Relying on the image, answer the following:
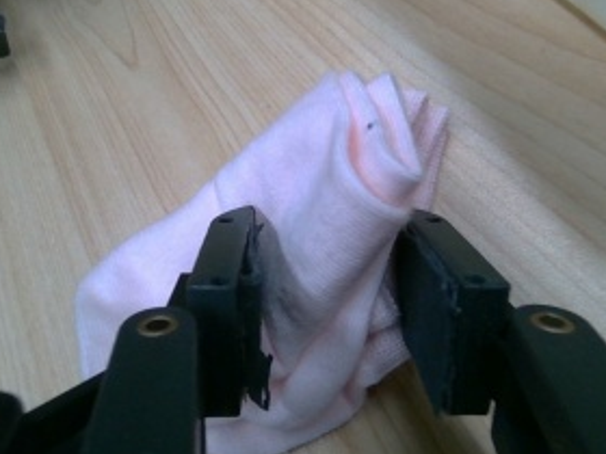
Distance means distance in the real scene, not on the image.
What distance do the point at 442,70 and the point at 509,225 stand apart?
5.0 centimetres

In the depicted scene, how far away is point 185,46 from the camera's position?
0.167 meters

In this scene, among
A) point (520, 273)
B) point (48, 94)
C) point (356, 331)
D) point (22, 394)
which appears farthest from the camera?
point (48, 94)

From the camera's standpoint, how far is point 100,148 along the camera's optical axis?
0.519 ft

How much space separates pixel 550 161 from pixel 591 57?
0.033 metres

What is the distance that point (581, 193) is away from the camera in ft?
0.360

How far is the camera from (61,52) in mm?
187

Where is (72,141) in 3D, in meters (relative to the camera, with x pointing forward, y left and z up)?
(0.163, 0.082, 0.030)

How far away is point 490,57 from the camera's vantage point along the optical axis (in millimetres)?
131

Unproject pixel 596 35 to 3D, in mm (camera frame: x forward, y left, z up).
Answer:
(124, -77, 50)

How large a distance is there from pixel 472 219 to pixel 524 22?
6.2cm

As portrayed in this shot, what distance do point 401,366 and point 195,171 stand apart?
3.28 inches

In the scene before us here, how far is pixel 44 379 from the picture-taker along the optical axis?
126 millimetres

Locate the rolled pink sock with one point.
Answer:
(314,225)

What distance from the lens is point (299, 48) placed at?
15.1 centimetres

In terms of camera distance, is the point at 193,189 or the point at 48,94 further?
the point at 48,94

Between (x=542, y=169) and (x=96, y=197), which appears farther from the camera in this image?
(x=96, y=197)

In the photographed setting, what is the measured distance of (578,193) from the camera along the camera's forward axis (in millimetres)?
110
